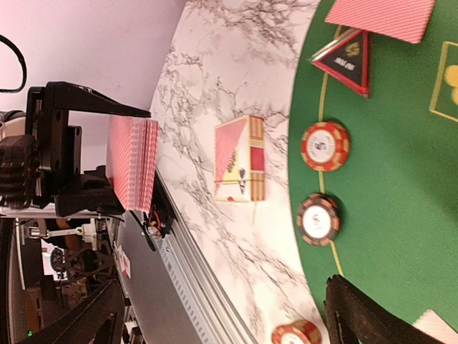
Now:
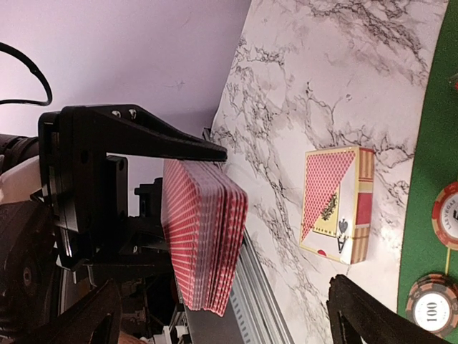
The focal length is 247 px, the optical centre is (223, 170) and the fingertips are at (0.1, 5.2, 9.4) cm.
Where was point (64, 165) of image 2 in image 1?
[45, 121]
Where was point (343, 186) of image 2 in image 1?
[240, 144]
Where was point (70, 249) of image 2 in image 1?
[40, 190]
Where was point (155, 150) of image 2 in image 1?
[106, 109]
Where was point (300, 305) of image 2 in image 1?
[224, 255]
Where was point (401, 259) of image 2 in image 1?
[289, 191]
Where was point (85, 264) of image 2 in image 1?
[53, 195]
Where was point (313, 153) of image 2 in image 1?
[219, 126]
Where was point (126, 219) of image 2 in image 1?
[79, 175]
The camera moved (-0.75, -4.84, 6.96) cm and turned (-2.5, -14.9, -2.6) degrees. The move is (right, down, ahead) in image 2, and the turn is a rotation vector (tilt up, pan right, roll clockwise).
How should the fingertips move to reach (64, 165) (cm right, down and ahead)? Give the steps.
Same point in image 1: (45, 121)
Lens distortion: too large to triangulate
Estimated depth ≈ 11.2 cm
Right of the camera ≈ -8.4 cm
Down from the camera ≈ -0.2 cm
Offset = (right, down, depth) - fingertips = (-8.4, -0.2, 11.2) - (0.1, 5.2, 9.4) = (-8.5, -5.4, 1.8) cm
Between the fingers? no
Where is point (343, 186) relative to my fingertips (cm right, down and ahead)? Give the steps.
Same point in image 1: (240, 144)
Lens distortion: large, but it mostly cancels out here
Corrected for the turn = (240, 144) rotated by (2.5, 14.9, 2.6) degrees = (309, 134)
Disparity in y = 134 - 186 = -52 px
Pixels from centre = 134 - 170 = -36 px
Depth = (focal length * move down - pixels from centre * move ahead) / disparity = (247 * (-4.84) - (-36) * 6.96) / (-52) = (-1195.48 - (-250.56)) / (-52) = -944.92 / (-52) = 18.2 cm
Right of the camera ≈ 9.6 cm
Down from the camera ≈ 1.3 cm
Offset = (right, down, depth) - fingertips = (9.6, 1.3, 18.2) - (0.1, 5.2, 9.4) = (9.5, -3.9, 8.8) cm
Between the fingers? no
